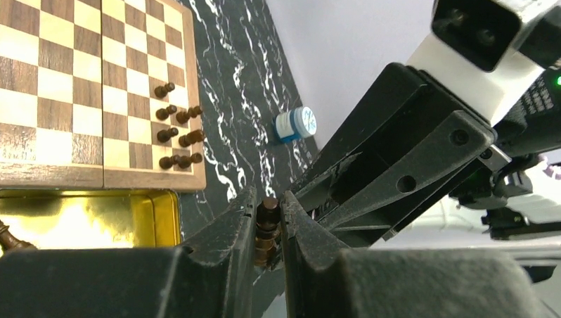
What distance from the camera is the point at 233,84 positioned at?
0.570 metres

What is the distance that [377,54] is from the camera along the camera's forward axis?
0.708m

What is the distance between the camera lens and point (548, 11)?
4.87 inches

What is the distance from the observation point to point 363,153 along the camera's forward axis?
18.5 centimetres

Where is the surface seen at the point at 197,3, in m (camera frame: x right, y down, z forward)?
(-0.147, -0.276, 0.534)

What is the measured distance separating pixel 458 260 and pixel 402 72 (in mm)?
146

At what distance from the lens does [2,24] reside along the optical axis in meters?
0.261

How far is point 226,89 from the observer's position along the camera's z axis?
0.547 metres

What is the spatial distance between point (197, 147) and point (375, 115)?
30.8cm

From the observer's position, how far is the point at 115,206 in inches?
13.01

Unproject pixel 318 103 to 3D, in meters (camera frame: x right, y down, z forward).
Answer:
(0.101, -0.148, 0.807)

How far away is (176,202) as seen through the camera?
340 millimetres

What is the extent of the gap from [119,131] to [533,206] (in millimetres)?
500

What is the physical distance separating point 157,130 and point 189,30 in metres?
0.186

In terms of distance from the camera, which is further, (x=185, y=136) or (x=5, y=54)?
(x=185, y=136)

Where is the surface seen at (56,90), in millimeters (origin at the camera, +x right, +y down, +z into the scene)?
(-217, -66, 286)

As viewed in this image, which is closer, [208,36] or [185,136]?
[185,136]

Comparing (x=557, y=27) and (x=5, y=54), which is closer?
(x=557, y=27)

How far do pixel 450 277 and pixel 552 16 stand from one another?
14.6cm

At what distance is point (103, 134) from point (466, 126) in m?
0.324

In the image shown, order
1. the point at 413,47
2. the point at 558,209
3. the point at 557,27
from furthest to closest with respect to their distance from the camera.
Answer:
the point at 413,47, the point at 558,209, the point at 557,27

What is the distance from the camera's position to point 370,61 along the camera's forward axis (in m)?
0.719

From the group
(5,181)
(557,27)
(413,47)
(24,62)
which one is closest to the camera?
(557,27)
